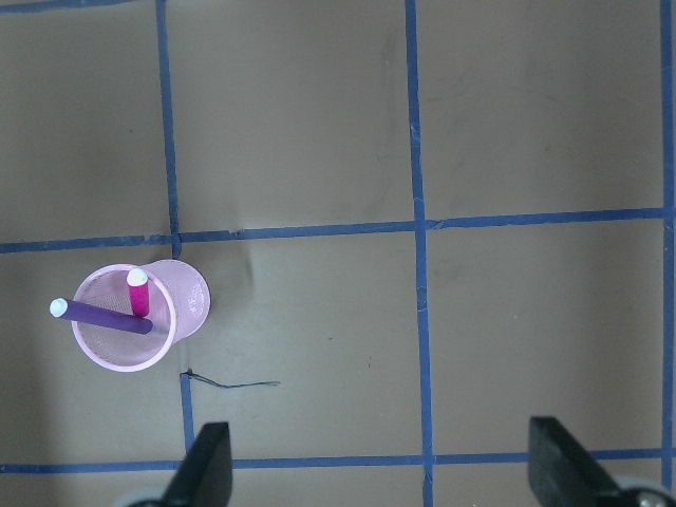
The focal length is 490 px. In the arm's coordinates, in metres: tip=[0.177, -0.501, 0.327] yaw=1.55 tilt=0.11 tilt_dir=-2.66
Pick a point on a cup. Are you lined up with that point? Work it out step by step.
Cup: pixel (194, 302)
Going straight down, the gripper lands at: (371, 306)
Gap right in the image ≈ -0.166 m
Gap up in the image ≈ 0.011 m
Image right, in the arm's axes = (cos(yaw), sin(yaw)) = (cos(1.55), sin(1.55)) = (0.021, 1.000)
Image up, in the arm's axes = (-sin(yaw), cos(yaw)) = (-1.000, 0.021)
Move = gap right * image right + gap up * image up = -0.166 * (0.021, 1.000) + 0.011 * (-1.000, 0.021) = (-0.014, -0.166) m
Goal = tip + move = (0.177, -0.501) + (-0.014, -0.166) = (0.163, -0.667) m
Length of the move = sqrt((-0.014)^2 + (-0.166)^2) = 0.167 m
Lined up (within 0.02 m)? 0.167 >= 0.02, so no
